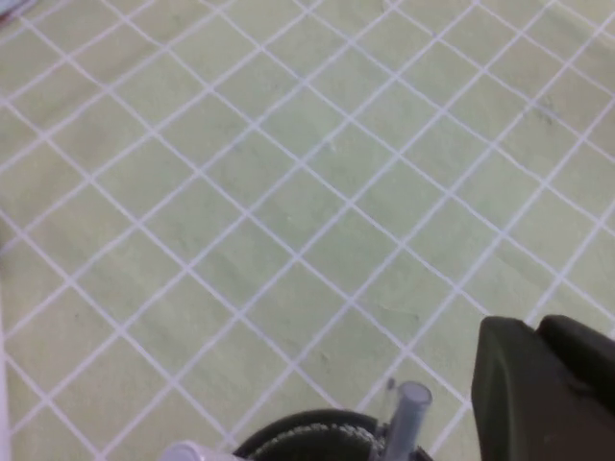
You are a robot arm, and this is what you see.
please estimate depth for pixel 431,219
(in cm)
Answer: 34.7 cm
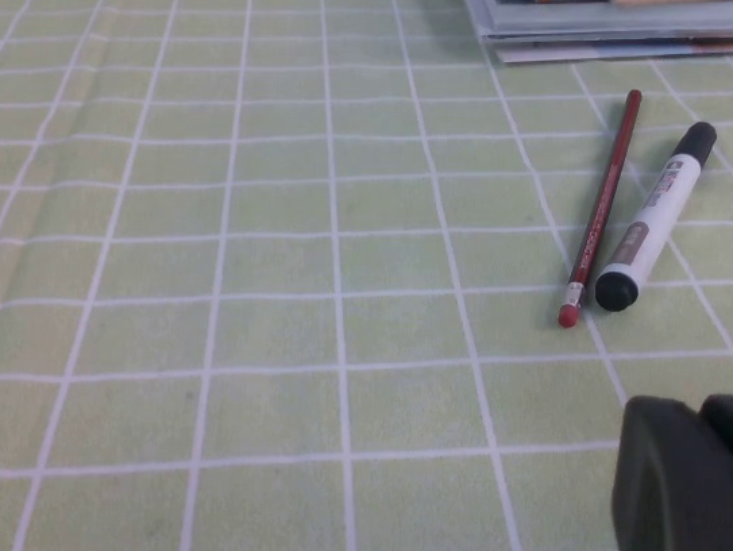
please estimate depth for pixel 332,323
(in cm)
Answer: 31.2 cm
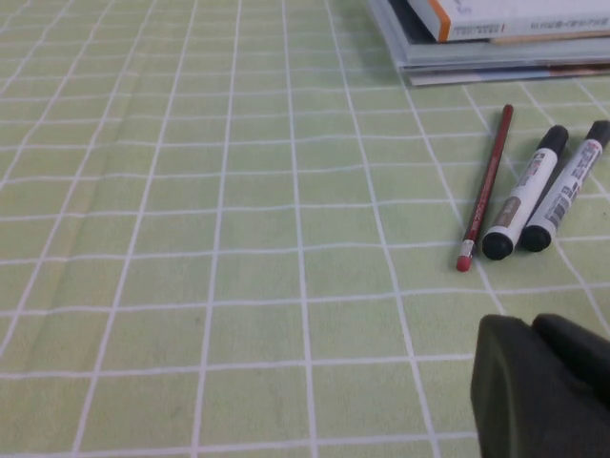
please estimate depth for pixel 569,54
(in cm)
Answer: 47.0 cm
